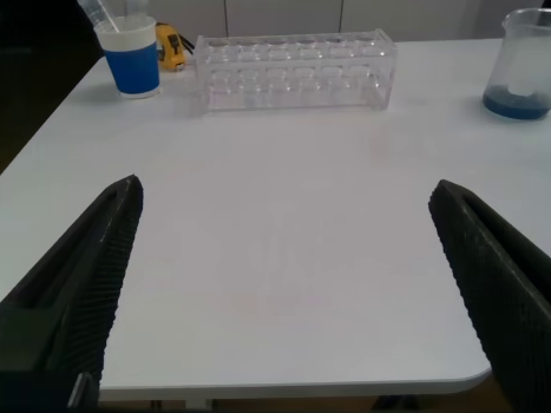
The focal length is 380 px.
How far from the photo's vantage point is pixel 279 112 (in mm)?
477

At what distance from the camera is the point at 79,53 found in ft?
9.095

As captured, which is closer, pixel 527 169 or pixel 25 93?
pixel 527 169

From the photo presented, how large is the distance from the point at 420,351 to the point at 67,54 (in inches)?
128.03

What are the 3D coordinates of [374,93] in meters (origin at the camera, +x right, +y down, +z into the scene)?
(0.123, -0.141, 0.484)

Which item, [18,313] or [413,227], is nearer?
[18,313]

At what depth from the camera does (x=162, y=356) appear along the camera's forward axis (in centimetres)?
23.5

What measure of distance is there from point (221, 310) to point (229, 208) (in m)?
0.107

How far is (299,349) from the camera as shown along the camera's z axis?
240 millimetres

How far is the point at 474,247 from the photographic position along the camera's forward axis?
9.6cm

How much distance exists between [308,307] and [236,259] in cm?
6.8

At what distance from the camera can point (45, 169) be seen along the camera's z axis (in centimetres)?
38.9

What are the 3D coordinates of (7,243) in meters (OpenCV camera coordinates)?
(-0.227, 0.032, 0.307)

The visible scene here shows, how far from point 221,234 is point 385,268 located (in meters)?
0.132

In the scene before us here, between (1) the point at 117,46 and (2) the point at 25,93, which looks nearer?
(1) the point at 117,46

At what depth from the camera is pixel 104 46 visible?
0.465 m

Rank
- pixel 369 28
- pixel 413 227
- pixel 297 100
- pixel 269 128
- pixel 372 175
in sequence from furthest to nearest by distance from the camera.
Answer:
pixel 369 28
pixel 297 100
pixel 269 128
pixel 372 175
pixel 413 227

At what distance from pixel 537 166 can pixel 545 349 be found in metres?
0.389

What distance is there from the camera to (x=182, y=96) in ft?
1.694

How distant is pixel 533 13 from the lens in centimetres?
44.1

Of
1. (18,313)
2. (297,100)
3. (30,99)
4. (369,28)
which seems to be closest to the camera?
(18,313)

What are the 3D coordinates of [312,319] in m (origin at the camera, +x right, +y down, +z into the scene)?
(0.024, 0.075, 0.257)

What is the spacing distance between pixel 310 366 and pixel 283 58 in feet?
1.144
